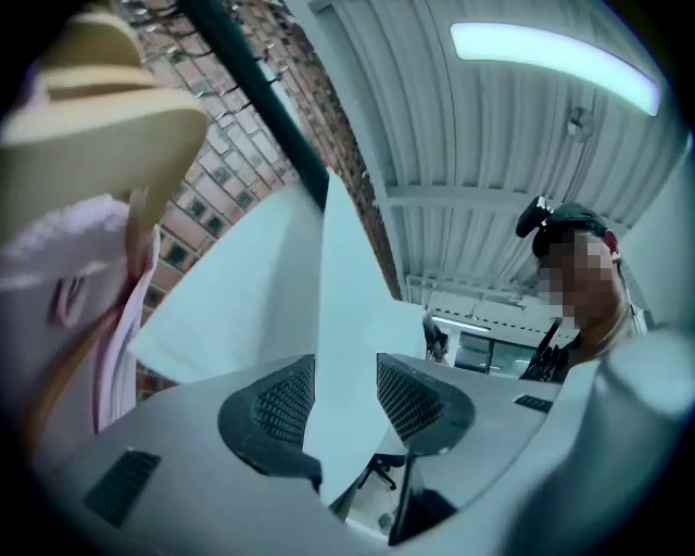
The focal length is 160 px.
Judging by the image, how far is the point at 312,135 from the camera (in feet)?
1.851

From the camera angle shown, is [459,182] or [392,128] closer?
[392,128]

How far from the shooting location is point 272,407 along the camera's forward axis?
0.201ft

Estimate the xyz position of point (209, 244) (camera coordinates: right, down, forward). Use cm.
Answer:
(-36.5, -8.4, 36.3)

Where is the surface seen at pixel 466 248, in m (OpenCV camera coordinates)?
(1.508, -0.351, 1.765)

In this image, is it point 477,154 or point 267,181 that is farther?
point 477,154

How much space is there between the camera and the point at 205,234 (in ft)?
1.151

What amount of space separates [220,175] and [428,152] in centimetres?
145.1

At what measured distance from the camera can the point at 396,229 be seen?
2040 mm

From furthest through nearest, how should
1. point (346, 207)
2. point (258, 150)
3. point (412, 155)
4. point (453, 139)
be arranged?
point (412, 155) > point (453, 139) > point (258, 150) > point (346, 207)

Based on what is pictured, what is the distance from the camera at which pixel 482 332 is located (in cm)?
320.3

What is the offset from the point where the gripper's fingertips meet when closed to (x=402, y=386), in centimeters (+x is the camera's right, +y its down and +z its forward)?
(2.4, 0.9, -3.0)

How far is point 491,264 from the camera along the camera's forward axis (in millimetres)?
1759

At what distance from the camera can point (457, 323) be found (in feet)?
9.738

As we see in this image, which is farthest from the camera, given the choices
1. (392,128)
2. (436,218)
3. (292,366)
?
(436,218)

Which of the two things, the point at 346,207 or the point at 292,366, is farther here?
the point at 346,207

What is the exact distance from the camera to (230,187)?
1.236ft

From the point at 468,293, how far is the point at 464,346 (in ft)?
6.651

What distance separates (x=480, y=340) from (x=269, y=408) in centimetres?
486.1

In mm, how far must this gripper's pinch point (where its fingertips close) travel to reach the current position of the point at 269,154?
626

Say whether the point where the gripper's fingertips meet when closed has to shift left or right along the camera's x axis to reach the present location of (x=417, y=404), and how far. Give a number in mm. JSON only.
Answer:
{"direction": "right", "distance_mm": 29}

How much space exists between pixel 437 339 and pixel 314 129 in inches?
35.45

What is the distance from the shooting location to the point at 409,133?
0.991 m

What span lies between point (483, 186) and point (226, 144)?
5.705 feet

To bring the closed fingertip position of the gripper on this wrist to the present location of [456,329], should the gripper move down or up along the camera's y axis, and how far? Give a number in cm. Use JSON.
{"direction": "down", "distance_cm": 123.4}

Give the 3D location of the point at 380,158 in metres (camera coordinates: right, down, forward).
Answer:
(0.324, -1.088, 1.302)

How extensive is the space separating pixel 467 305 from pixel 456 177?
9.490 feet
